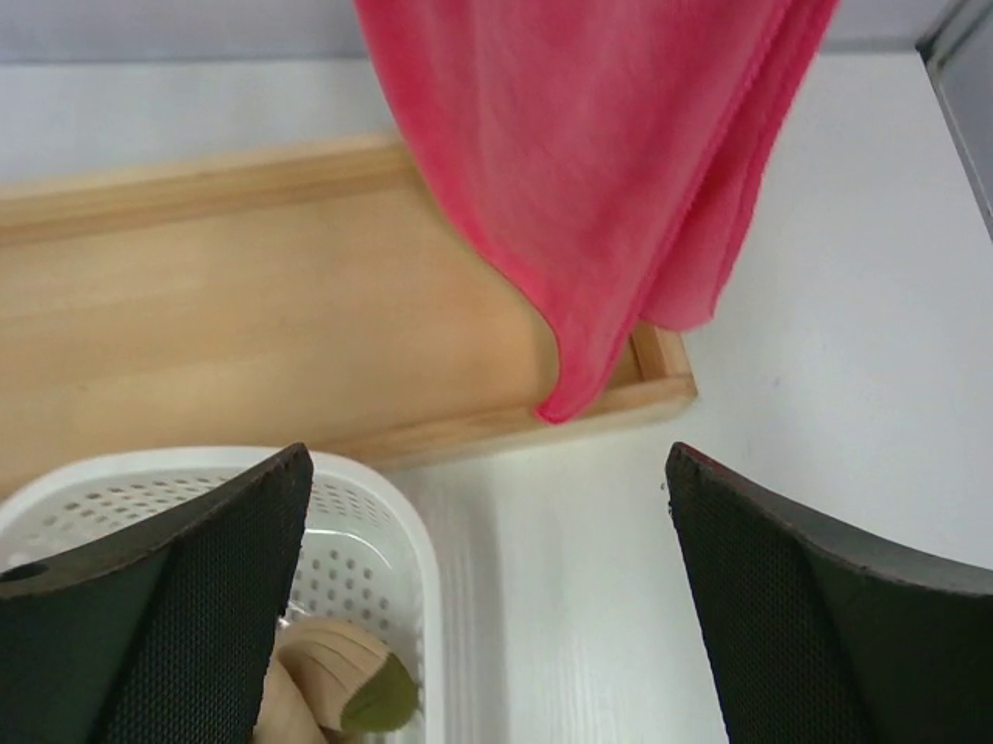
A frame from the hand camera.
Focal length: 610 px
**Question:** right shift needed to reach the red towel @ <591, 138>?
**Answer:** Yes

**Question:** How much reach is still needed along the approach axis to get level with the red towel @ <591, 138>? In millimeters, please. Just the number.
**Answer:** 143

